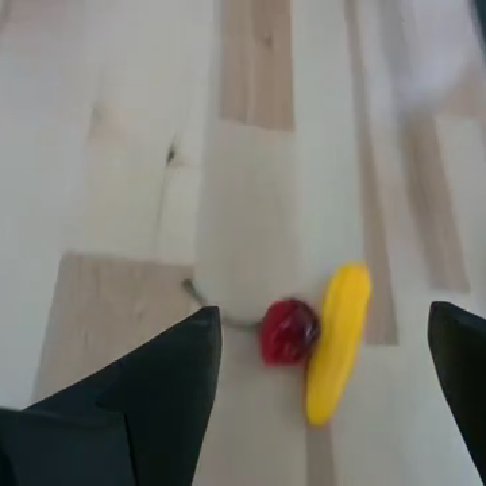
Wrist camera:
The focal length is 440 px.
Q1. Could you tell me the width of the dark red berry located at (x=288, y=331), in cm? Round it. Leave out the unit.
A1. 2

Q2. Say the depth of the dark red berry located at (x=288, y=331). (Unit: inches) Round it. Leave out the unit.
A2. 6

